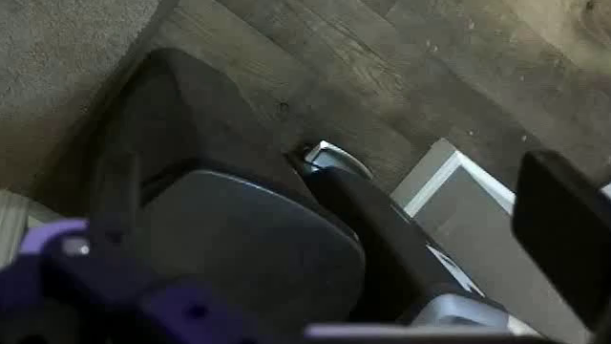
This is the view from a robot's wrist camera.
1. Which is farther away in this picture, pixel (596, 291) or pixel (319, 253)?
pixel (319, 253)
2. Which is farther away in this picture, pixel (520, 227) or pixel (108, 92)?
pixel (108, 92)
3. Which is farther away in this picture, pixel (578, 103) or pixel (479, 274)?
pixel (578, 103)
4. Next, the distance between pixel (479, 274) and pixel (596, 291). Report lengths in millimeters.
~1108 mm
